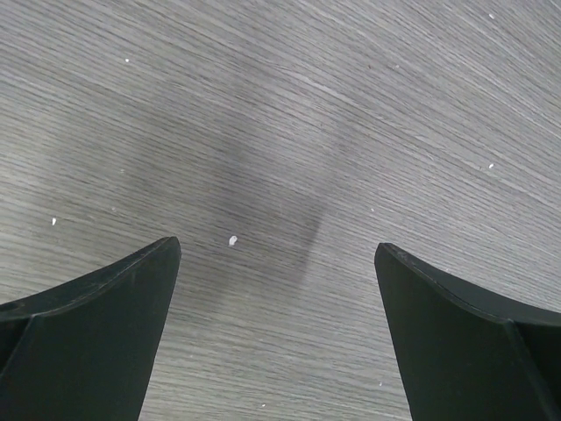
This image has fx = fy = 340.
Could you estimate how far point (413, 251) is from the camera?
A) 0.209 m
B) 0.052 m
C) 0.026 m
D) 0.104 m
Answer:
A
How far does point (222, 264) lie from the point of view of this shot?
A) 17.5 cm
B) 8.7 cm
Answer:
A
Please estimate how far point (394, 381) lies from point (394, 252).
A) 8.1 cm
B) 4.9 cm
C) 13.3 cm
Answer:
C
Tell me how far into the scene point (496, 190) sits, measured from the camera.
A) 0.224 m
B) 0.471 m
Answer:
A
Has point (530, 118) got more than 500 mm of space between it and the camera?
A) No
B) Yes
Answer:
A
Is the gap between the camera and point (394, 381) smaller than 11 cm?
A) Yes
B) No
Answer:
B
